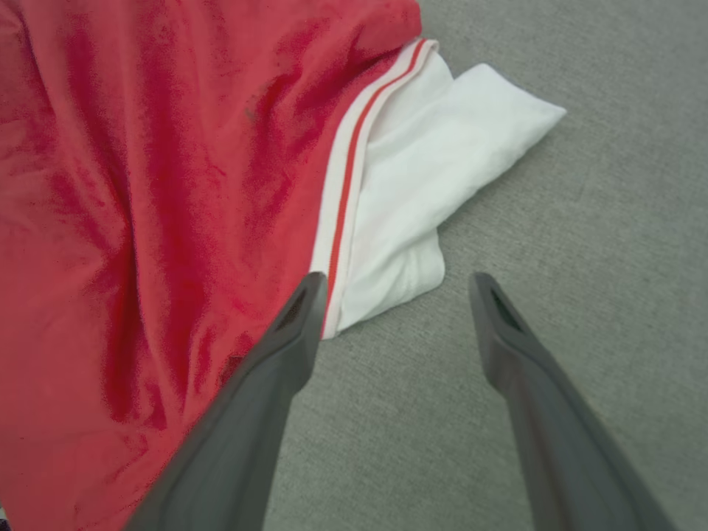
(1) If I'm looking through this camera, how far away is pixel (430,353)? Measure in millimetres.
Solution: Depth: 158 millimetres.
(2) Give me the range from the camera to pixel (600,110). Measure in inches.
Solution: About 7.0 inches from the camera.
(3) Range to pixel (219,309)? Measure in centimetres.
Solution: Approximately 16.6 centimetres.
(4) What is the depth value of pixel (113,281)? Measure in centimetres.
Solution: It's roughly 17.2 centimetres from the lens.
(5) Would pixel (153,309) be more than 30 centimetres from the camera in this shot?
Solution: no
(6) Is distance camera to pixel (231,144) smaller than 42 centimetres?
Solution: yes
